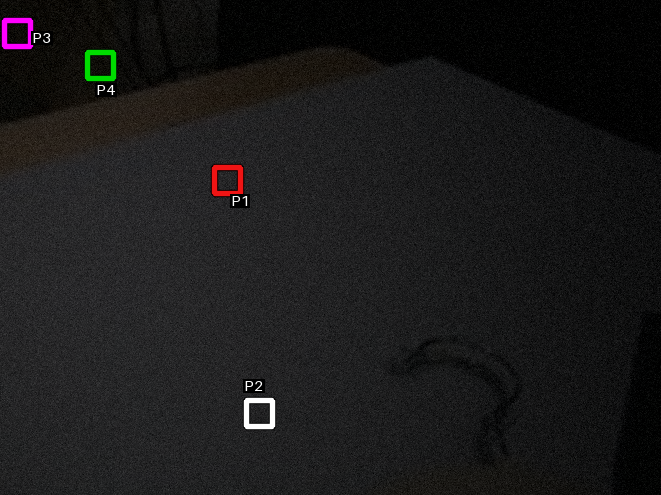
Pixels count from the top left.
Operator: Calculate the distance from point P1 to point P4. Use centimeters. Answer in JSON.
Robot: {"answer_cm": 139.0}
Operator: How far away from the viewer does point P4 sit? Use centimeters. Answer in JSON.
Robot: {"answer_cm": 181.3}
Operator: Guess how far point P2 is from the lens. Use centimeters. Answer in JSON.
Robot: {"answer_cm": 36.9}
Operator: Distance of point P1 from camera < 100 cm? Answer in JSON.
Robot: {"answer": true}
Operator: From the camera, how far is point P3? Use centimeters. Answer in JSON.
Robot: {"answer_cm": 195.4}
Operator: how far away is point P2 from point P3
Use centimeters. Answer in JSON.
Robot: {"answer_cm": 182.9}
